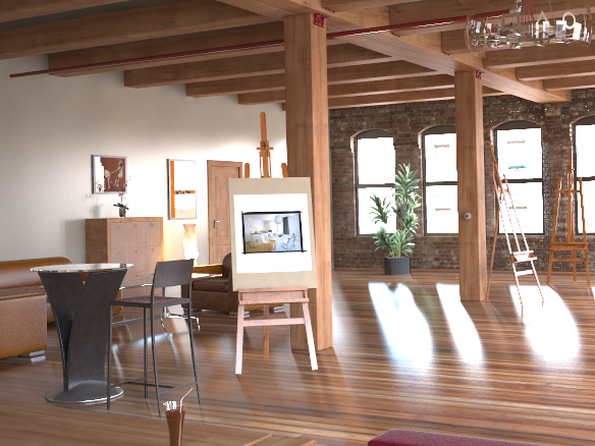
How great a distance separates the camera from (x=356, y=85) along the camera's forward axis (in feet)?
47.6

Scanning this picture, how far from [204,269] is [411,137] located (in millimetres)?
7146

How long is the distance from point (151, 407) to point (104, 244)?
6520 millimetres

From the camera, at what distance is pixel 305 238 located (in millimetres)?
7515

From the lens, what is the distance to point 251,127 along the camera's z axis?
1605cm

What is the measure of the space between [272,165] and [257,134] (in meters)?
0.73

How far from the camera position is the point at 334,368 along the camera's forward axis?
7.36 meters

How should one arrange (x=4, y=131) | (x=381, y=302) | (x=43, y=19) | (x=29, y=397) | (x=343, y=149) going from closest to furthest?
(x=29, y=397) → (x=43, y=19) → (x=4, y=131) → (x=381, y=302) → (x=343, y=149)

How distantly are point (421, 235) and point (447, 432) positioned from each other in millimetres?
12601

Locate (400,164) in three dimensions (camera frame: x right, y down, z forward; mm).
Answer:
(2050, -1163, 17814)

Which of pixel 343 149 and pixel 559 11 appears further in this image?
pixel 343 149

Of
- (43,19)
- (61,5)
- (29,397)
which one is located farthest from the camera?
(43,19)

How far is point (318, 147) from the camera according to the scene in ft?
27.1

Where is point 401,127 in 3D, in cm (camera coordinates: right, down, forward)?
(205, -187, 1760)

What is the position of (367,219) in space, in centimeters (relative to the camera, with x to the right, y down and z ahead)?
(143, -8, 1840)

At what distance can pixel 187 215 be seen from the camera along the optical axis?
14.4m

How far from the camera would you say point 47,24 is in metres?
9.87

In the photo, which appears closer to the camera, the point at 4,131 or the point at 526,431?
the point at 526,431

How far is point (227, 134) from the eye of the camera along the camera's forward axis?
15.4 meters

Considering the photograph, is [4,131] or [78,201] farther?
[78,201]

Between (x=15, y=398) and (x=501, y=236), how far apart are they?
11876 mm

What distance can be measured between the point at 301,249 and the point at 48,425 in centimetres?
433

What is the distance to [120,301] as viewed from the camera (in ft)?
19.6
